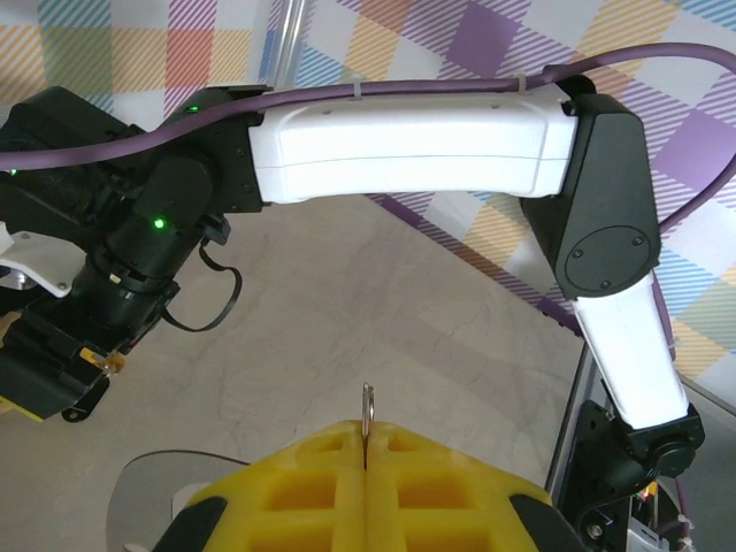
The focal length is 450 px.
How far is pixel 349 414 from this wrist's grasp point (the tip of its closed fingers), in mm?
387

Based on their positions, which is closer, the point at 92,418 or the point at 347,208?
the point at 92,418

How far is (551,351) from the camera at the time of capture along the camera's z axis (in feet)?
2.189

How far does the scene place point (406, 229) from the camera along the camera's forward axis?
788 mm

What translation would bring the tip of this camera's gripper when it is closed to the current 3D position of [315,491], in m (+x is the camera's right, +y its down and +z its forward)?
(-0.008, 0.000, -0.019)

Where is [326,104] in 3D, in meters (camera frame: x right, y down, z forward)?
(-0.020, -0.098, 0.255)

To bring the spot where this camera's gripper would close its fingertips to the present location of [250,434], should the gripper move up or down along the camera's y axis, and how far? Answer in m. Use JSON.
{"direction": "down", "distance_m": 0.108}

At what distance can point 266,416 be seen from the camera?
1.414ft

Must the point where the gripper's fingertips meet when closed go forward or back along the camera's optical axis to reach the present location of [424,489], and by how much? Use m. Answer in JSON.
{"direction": "back", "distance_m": 0.019}

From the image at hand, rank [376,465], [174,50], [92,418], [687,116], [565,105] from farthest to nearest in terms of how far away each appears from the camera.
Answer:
[174,50], [687,116], [92,418], [565,105], [376,465]

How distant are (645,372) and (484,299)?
34.8 centimetres

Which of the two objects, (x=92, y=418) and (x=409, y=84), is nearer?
(x=409, y=84)

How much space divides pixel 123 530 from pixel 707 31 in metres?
0.815

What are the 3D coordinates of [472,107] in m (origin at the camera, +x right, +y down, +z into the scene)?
(0.060, -0.093, 0.246)

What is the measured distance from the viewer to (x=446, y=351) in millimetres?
588

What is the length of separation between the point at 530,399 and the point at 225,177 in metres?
0.478

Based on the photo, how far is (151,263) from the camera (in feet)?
0.962

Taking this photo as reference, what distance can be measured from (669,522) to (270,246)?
0.580m

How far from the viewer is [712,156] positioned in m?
0.607

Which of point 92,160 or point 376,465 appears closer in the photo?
point 376,465

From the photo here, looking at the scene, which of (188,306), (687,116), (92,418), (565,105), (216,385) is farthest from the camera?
(687,116)

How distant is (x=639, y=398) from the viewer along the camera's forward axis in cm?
38.7

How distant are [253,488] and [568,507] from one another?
1.644 feet

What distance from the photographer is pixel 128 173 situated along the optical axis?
0.267 meters

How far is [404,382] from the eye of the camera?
0.523 meters

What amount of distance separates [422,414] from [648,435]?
217 mm

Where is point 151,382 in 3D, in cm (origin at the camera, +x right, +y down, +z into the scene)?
(-19.5, 9.7, 41.7)
